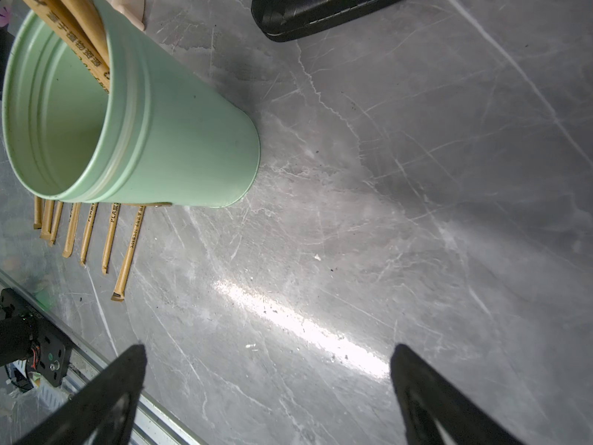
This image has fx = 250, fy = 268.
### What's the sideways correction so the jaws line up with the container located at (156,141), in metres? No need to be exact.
Close to 0.06 m to the left.

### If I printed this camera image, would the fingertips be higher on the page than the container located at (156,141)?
No.

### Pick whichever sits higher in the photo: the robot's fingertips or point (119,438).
The robot's fingertips are higher in the photo.

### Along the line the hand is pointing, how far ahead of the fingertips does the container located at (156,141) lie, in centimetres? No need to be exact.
Approximately 8 cm.

